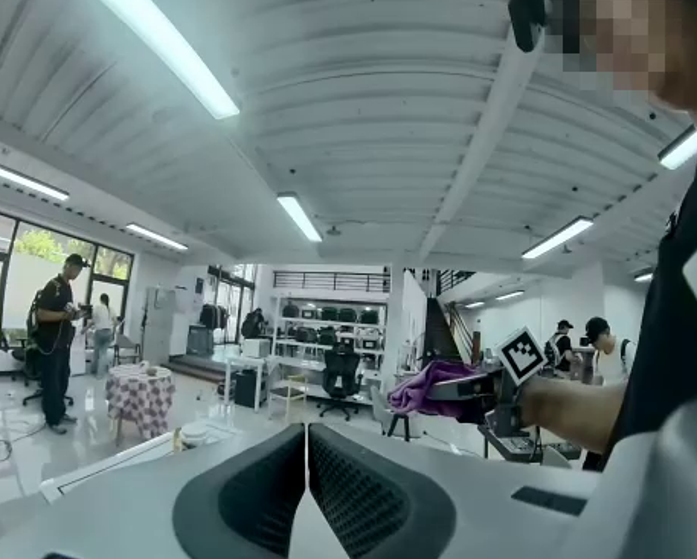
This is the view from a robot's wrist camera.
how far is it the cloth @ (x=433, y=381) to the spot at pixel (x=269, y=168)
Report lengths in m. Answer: Looks like 2.795 m.
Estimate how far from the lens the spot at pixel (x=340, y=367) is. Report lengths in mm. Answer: It's about 3535 mm away.
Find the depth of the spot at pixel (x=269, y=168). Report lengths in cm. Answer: Somewhere near 249.6 cm.
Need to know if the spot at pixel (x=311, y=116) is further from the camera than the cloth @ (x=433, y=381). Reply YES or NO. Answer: YES
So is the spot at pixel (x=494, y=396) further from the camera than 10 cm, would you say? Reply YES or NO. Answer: YES
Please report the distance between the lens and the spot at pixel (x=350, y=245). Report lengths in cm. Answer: That's 503.0 cm.
